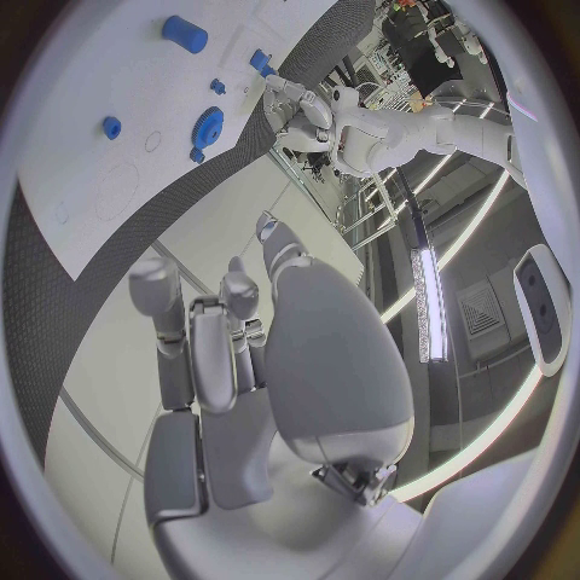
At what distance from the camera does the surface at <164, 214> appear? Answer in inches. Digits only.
11.5
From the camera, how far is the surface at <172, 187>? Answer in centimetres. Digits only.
25.2
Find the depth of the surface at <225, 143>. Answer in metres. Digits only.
0.303
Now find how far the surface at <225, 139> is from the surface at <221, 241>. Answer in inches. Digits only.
33.2
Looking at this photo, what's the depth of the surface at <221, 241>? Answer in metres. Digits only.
1.072
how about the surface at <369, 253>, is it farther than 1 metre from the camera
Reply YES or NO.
YES
